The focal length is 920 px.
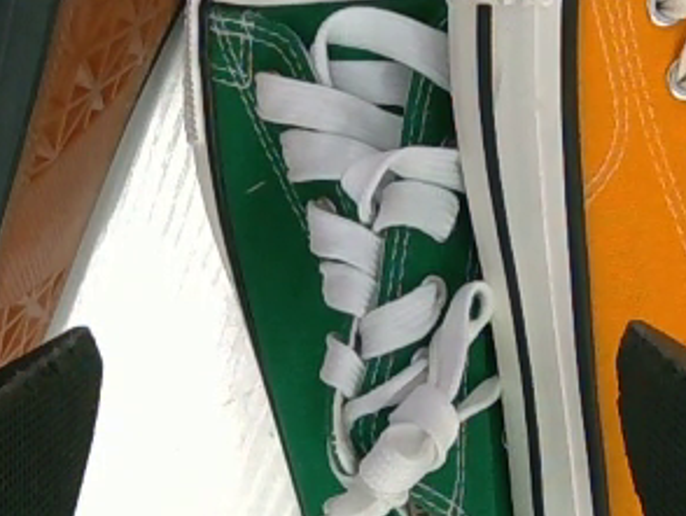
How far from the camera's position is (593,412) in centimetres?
16.7

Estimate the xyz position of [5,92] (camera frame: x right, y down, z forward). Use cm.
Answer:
(-6.7, -3.3, 18.2)

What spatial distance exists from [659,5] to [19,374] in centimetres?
13.9

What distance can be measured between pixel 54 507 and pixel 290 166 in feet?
0.365

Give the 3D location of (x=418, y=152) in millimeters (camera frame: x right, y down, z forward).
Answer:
(17, -24, 204)

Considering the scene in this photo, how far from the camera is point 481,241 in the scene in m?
0.189

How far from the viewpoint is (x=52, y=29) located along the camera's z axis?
0.585ft

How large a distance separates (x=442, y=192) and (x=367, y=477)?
2.55 inches

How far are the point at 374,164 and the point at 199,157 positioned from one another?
60mm

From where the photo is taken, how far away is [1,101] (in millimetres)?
183

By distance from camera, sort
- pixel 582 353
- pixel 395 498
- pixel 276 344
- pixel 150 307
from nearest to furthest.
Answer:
pixel 582 353 < pixel 395 498 < pixel 276 344 < pixel 150 307

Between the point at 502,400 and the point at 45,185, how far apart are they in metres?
0.114

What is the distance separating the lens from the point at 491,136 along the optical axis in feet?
0.560

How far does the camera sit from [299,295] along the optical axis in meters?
0.227

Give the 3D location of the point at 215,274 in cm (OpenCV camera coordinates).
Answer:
(-3.7, 0.5, 27.2)

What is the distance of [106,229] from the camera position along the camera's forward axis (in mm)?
269

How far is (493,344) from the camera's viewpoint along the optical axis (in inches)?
7.97

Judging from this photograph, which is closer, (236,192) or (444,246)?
(444,246)

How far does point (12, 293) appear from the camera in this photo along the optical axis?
0.220 m

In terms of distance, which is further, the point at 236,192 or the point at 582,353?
the point at 236,192

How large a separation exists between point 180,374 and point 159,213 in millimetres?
49

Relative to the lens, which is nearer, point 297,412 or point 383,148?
point 383,148

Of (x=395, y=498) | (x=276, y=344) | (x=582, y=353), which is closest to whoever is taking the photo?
(x=582, y=353)
